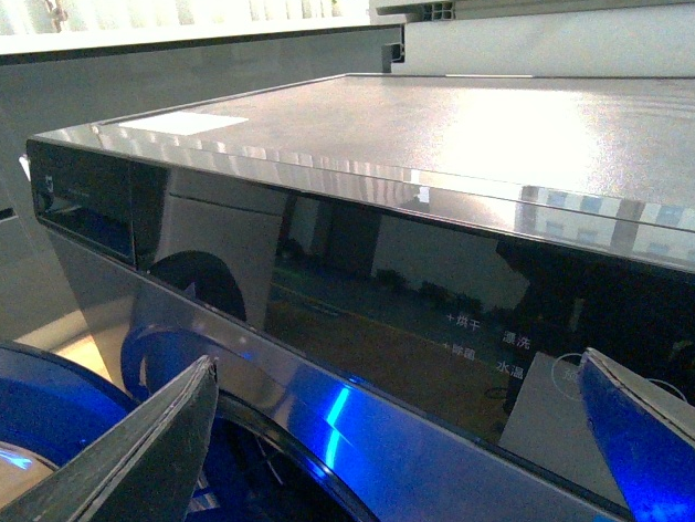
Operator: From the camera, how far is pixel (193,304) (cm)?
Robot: That's 32.0 centimeters.
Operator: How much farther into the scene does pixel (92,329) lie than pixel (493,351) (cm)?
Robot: Approximately 30.4 centimeters.
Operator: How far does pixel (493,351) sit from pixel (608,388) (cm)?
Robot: Close to 9.2 centimeters.
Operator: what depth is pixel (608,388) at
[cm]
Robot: Pixel (608,388) sits about 8.7 centimeters away.
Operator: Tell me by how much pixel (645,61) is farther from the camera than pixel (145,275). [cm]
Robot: by 19.4 centimeters
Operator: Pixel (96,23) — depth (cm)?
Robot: It's 149.6 centimeters away.
